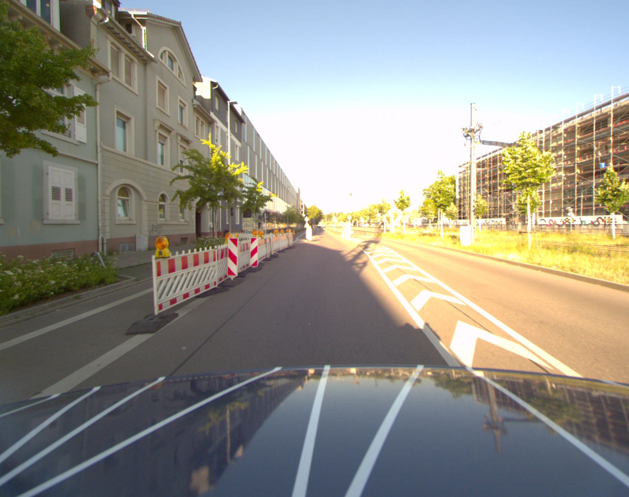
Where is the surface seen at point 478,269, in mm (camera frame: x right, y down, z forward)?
(5923, 728, 9653)

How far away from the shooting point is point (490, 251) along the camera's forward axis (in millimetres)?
13190

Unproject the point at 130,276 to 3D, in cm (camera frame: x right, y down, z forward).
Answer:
(-629, 91, 997)

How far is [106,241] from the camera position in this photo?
1349 centimetres

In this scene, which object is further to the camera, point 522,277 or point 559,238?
point 559,238

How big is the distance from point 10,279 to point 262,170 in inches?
1798

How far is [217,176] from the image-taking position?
1552 centimetres

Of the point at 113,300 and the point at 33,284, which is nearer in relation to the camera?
the point at 33,284

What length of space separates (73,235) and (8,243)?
2.37 metres

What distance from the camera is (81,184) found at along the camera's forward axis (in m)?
12.0

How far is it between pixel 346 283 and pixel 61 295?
6.67 metres

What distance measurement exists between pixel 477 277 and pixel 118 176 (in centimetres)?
1649

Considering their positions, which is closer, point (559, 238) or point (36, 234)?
point (36, 234)

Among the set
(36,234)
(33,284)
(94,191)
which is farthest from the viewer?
(94,191)

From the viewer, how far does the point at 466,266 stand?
403 inches

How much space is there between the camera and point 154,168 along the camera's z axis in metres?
16.9

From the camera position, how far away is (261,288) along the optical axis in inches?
304

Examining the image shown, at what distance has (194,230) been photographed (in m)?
22.5

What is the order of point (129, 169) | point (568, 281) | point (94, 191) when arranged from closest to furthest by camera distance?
1. point (568, 281)
2. point (94, 191)
3. point (129, 169)

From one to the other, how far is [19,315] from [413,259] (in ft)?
41.1

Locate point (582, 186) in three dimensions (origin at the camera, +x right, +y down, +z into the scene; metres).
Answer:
(46.29, -10.59, 44.39)

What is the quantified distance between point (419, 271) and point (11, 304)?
32.6 ft

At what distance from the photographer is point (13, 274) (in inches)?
241
